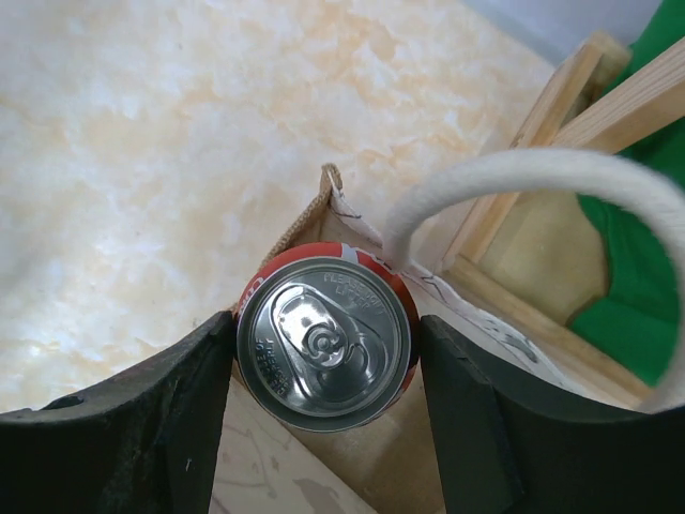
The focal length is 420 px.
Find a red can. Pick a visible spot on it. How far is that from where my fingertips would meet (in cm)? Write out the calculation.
Where the fingertips would meet: at (331, 317), depth ≈ 14.9 cm
Red can: at (329, 318), depth ≈ 13.0 cm
Ahead = object depth - fingertip depth = 13.0 - 14.9 = -1.9 cm
Right of the fingertips ≈ 0.0 cm
Down from the fingertips ≈ -0.2 cm
Total distance = sqrt(ahead^2 + right^2 + down^2) = sqrt((-1.9)^2 + 0.0^2 + (-0.2)^2) = 1.9 cm
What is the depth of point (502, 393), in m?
0.08
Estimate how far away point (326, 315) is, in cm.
13.0
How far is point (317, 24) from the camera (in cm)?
36.0
